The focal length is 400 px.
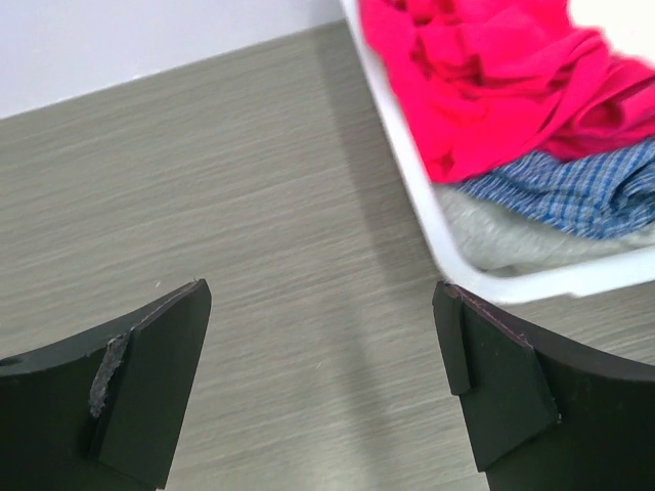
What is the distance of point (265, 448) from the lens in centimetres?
29.1

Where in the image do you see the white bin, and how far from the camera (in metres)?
(467, 273), 0.218 metres

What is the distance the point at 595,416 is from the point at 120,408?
9.2 centimetres

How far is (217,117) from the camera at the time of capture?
422 mm

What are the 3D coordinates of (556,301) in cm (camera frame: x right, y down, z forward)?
(17.4, 4.3, 30.4)

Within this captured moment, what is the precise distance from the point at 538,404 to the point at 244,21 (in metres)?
0.46

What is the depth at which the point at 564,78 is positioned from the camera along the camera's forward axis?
0.807 ft

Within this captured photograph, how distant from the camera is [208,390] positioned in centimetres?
31.3

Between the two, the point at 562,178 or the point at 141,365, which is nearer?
the point at 141,365

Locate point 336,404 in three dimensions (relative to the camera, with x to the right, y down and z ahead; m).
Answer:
(0.005, 0.119, 0.297)

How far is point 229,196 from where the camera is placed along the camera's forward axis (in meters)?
0.38

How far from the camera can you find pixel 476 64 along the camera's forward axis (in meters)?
0.26

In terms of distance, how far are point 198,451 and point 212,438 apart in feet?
0.04

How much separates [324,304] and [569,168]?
0.644 ft

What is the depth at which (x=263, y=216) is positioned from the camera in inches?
14.48

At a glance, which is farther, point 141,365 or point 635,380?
point 141,365

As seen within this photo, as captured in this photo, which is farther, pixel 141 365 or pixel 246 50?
pixel 246 50

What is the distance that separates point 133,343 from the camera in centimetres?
9.3
